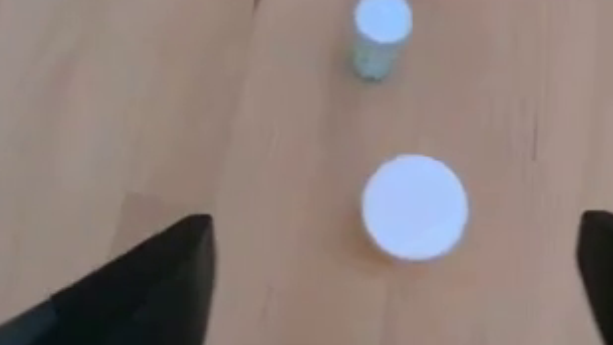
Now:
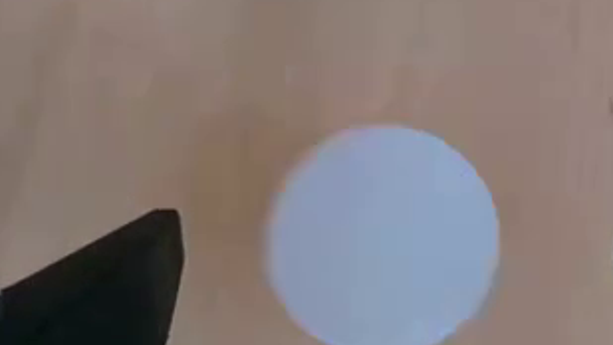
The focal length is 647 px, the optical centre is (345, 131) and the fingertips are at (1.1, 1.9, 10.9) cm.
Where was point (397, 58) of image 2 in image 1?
[410, 139]
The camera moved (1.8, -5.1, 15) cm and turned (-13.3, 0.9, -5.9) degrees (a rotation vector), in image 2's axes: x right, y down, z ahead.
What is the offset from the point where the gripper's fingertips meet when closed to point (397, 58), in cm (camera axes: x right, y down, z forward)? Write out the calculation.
In image 1: (410, 139)
Lens distortion: small
With the camera's turn undone = (410, 139) rotated by (13.3, -0.9, 5.9) degrees = (408, -7)
Parallax in y = -7 - 58 = -65 px
Pixels from centre = -7 - 131 = -138 px
Depth = (focal length * move down - pixels from centre * move ahead) / parallax = (647 * (-5.1) - (-138) * 15) / (-65) = (-3299.7 - (-2070)) / (-65) = -1229.7 / (-65) = 18.9 cm
Right of the camera = (x - centre x) * depth / focal length = (397 - 345) * 18.9 / 647 = 1.5 cm
Down from the camera = (y - centre y) * depth / focal length = (58 - 131) * 18.9 / 647 = -2.1 cm
From the fingertips = (right, down, depth) - fingertips = (1.5, -2.1, 18.9) - (1.1, 1.9, 10.9) = (0.4, -4.0, 8.0) cm
Would closing now pinch that exact spot? no
